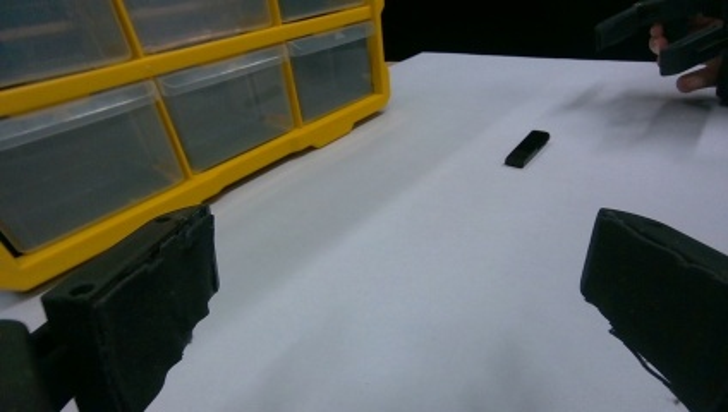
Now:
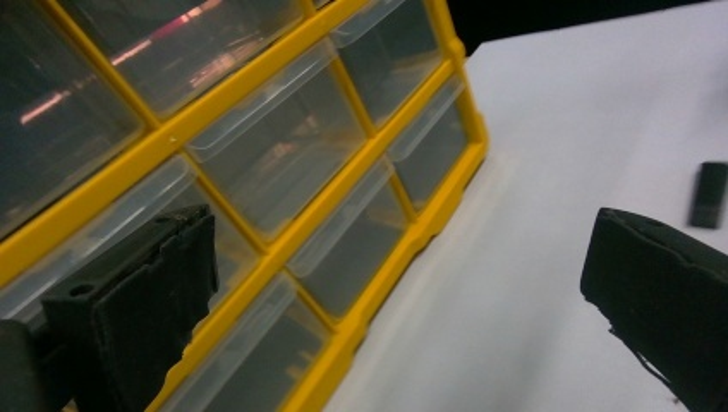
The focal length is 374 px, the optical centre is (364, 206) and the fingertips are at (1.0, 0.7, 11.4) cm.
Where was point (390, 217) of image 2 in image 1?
[281, 121]
